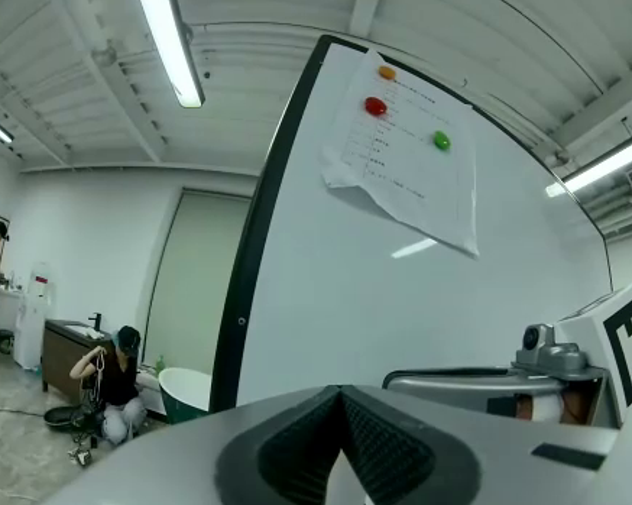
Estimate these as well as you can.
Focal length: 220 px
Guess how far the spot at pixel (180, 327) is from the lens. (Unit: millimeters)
2110 mm
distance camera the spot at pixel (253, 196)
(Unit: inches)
7.8 in
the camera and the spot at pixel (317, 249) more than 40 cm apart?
no
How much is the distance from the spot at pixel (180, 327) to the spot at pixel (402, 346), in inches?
101.8 in
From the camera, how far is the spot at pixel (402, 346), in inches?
7.1 in
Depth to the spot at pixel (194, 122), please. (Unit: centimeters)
199.7 cm
